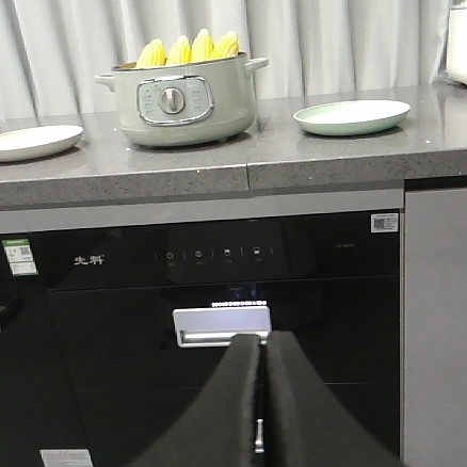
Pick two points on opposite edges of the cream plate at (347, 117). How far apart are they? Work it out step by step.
Physical size ≈ 19.2 cm
Opposite edges: (294, 117), (404, 117)
Apparent size = 404 - 294 = 110 px
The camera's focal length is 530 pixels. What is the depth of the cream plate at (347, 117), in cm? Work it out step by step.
Depth = focal length × physical size / apparent size = 530 × 19.2 / 110 = 92.5 cm
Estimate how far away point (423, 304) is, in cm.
84.6
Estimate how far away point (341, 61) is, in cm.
129.9
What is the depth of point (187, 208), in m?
0.812
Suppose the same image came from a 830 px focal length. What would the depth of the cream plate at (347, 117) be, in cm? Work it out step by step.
Depth = focal length × physical size / apparent size = 830 × 19.2 / 110 = 144.9 cm
